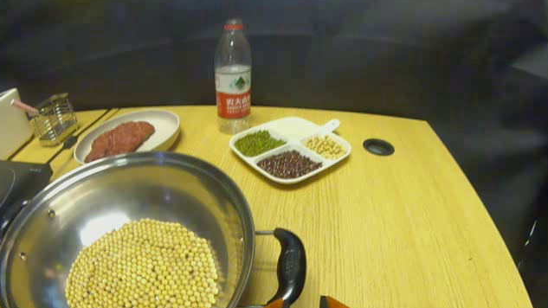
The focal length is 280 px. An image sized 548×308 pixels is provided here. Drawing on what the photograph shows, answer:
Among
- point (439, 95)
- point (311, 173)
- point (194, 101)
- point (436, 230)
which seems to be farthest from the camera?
point (194, 101)

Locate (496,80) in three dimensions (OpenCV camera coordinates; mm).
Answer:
(439, -191, 410)

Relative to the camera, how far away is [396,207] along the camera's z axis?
1.014 ft

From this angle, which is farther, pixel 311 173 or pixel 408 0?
pixel 408 0

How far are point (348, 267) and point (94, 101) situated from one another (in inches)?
30.71

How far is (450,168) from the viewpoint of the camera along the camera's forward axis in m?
0.38

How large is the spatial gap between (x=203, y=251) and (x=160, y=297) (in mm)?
67

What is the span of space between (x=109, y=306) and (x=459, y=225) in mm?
399

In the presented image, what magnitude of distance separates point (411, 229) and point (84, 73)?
855 millimetres

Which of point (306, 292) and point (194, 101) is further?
point (194, 101)

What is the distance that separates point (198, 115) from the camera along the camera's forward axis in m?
0.57

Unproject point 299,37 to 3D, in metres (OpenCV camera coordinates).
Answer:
(0.046, -0.266, 0.509)

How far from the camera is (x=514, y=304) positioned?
0.522 ft

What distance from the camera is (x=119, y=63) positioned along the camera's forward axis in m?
0.59

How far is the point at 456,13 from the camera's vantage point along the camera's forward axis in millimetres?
386

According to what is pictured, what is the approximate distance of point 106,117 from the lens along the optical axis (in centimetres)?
60.4

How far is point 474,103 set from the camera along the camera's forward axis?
0.46 m

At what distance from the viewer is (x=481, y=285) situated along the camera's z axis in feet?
0.63

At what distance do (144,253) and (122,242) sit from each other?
35 millimetres

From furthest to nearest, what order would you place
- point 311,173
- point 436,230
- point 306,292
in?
1. point 311,173
2. point 436,230
3. point 306,292

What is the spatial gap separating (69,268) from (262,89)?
505 millimetres

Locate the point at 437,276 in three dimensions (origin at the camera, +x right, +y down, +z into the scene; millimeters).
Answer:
(162, 134, 214)

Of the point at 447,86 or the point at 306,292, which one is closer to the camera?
the point at 306,292
